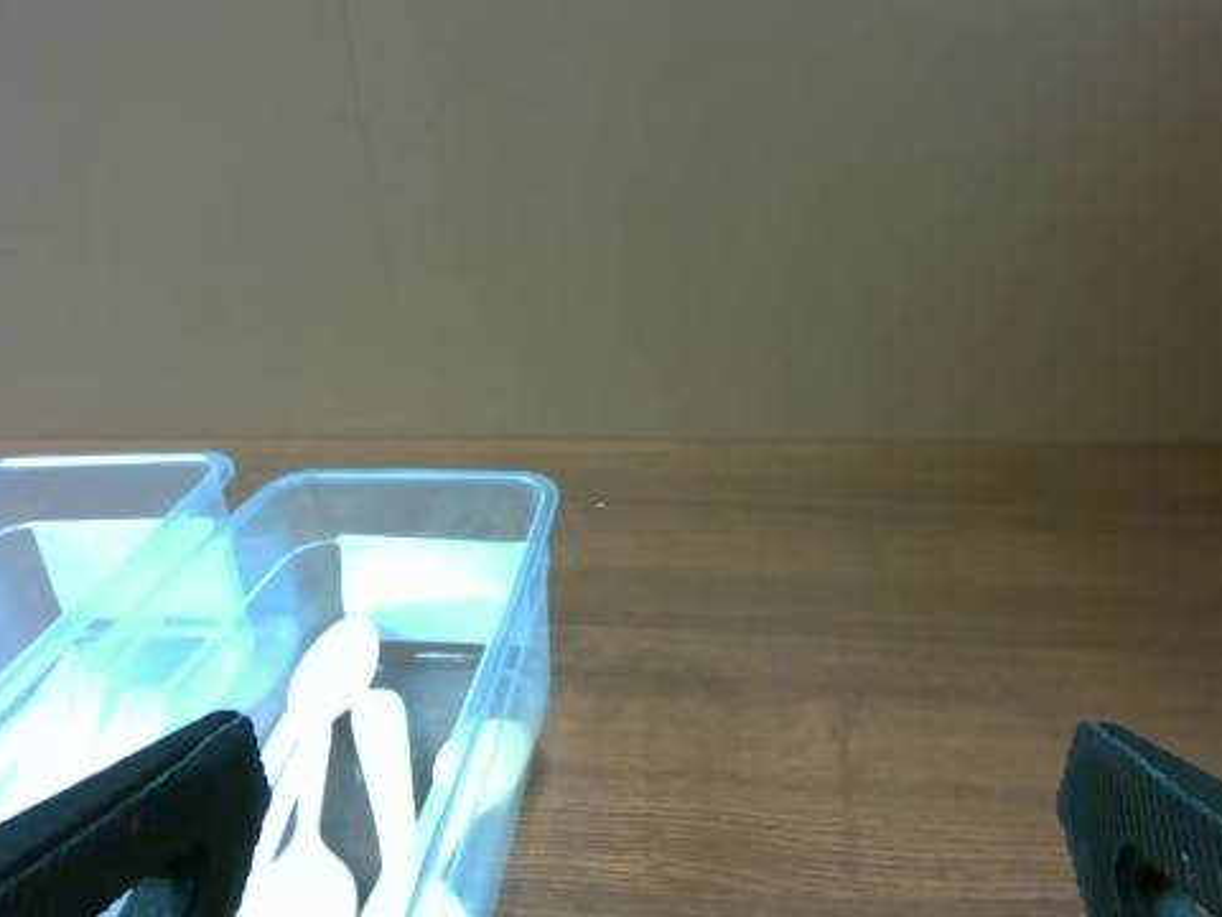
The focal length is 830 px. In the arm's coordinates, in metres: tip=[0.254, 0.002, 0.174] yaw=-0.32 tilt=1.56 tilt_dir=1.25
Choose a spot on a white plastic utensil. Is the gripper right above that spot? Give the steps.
White plastic utensil: pixel (378, 711)
Where the gripper would land: below the picture
Gap right in the picture ≈ -0.123 m
Gap up in the picture ≈ 0.195 m
Picture right, in the arm's axes = (cos(yaw), sin(yaw)) = (cos(-0.32), sin(-0.32)) = (0.949, -0.315)
Picture up, in the arm's axes = (-sin(yaw), cos(yaw)) = (0.315, 0.949)
Move = gap right × picture right + gap up × picture up = -0.123 × (0.949, -0.315) + 0.195 × (0.315, 0.949) = (-0.055, 0.224) m
New position = tip + move = (0.254, 0.002) + (-0.055, 0.224) = (0.199, 0.226) m
Length of the move = √((-0.055)² + 0.224²) = 0.231 m
Lined up (within 0.02 m)? 0.231 ≥ 0.02, so no
